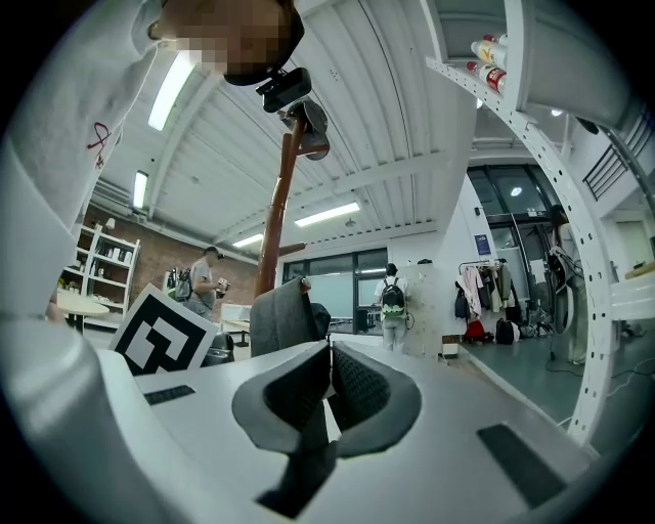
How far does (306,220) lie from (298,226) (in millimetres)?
1116

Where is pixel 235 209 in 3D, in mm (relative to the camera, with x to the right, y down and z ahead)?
(-1969, -1147, 2828)

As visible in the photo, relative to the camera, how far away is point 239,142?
1506mm

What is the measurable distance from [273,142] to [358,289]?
3575mm

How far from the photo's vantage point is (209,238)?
3769mm

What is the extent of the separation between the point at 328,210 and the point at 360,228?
1527 mm

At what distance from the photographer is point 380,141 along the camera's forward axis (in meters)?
1.549

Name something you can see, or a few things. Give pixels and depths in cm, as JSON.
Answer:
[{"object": "strap", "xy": [392, 296], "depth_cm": 203.1}]

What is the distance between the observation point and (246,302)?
4.738 metres

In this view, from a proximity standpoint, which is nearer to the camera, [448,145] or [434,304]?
[448,145]

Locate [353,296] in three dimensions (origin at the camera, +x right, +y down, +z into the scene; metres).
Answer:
(0.591, 0.824, 3.926)

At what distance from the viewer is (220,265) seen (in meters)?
4.225

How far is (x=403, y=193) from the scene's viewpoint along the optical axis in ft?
7.887

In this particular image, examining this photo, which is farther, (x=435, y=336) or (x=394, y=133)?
(x=435, y=336)

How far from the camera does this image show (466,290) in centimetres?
225.5

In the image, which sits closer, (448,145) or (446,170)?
(448,145)

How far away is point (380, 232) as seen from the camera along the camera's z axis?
365.0cm

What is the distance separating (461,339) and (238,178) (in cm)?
489.4
